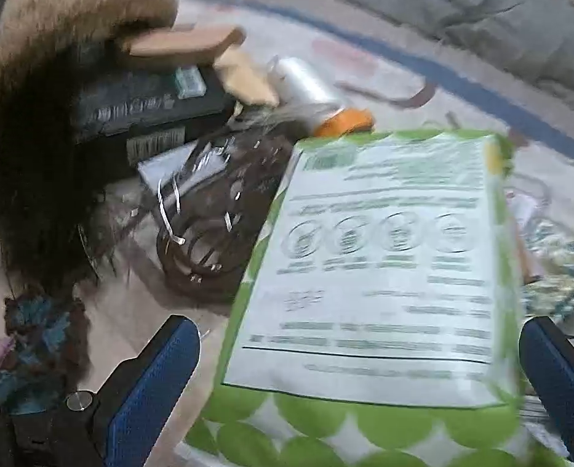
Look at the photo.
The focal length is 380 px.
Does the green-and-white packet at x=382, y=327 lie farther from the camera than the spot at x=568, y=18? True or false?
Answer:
False.
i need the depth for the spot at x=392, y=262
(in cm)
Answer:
It's roughly 12.5 centimeters from the lens.
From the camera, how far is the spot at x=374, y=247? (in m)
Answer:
Its depth is about 0.132 meters.
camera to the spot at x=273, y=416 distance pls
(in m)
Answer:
It's roughly 0.114 meters from the lens.
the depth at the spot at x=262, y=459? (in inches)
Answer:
That's 4.6 inches.
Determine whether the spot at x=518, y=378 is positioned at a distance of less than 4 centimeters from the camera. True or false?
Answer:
False.
